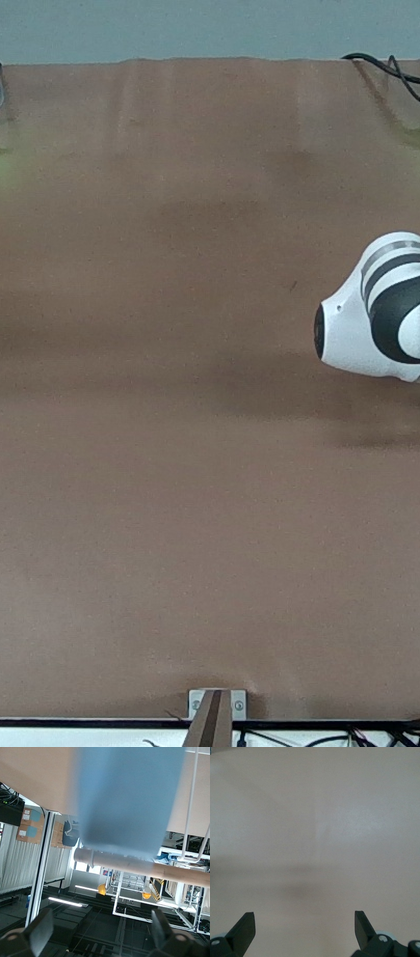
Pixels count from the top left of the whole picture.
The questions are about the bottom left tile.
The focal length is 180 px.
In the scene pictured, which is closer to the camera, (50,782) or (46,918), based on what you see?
(46,918)

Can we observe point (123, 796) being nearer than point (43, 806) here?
Yes

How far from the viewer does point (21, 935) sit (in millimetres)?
110

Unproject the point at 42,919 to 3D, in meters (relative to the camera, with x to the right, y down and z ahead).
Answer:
(-0.047, 0.050, 0.131)

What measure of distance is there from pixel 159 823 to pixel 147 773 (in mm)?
36

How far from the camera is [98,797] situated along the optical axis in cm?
13.3

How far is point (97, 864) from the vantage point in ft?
0.52

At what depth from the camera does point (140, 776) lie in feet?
0.40

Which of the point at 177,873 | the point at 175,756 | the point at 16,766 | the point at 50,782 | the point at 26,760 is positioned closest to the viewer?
the point at 175,756

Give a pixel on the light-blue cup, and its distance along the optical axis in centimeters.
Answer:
[125, 798], 12.7 centimeters

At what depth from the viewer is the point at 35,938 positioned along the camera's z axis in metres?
0.12

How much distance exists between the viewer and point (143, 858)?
0.436ft

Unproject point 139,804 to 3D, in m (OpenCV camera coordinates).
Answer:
(0.025, -0.034, 0.126)

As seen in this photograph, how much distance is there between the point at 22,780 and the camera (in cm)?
51.8

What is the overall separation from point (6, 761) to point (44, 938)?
0.42m

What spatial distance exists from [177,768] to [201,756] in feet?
0.57

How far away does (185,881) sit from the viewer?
0.15m

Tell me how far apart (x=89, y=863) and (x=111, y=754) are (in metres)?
0.09
